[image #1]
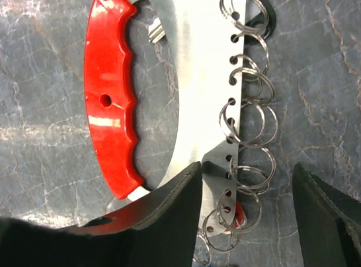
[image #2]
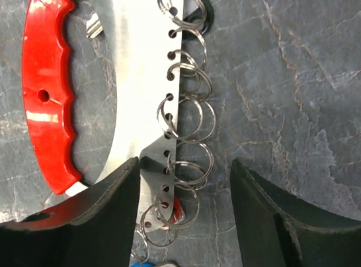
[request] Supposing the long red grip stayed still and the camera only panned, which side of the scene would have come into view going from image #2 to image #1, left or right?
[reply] Left.
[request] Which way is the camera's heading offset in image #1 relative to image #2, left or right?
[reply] Left.
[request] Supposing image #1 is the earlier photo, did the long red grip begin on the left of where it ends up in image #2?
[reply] No.
